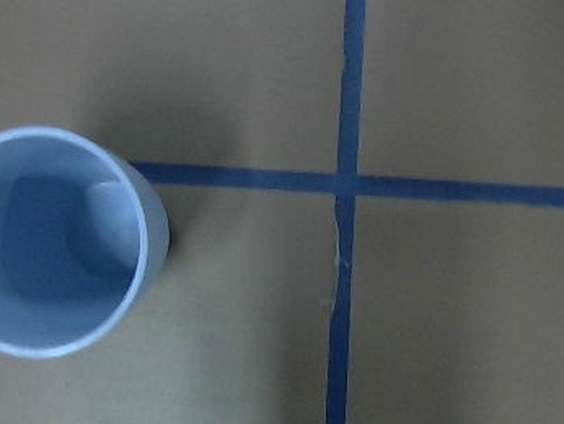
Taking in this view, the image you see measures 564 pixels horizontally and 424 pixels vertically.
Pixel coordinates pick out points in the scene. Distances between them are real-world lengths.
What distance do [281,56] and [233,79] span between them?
25mm

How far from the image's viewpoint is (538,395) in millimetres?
366

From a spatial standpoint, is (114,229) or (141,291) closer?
(141,291)

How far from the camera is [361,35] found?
36.9 centimetres

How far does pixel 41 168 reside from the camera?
0.331 meters

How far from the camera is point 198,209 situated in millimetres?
370

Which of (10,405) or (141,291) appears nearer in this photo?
(141,291)

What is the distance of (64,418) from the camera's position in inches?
14.64

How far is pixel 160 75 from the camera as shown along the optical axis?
0.371 m

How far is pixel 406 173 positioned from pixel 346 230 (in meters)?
0.040

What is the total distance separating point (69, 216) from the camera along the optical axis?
0.371 m

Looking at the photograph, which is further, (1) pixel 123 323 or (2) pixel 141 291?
(1) pixel 123 323

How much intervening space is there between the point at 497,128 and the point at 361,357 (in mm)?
130

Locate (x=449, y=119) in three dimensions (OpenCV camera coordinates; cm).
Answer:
(8.1, -4.4, 36.7)

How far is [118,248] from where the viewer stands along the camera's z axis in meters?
0.372

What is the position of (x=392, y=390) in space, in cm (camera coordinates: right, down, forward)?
(5.4, 8.8, 36.7)

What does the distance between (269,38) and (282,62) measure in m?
0.013

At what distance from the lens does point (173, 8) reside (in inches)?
14.60

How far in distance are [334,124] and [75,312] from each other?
0.149m

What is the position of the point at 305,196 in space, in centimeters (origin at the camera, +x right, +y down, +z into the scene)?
(1.2, -0.7, 36.9)

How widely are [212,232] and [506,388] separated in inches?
6.43
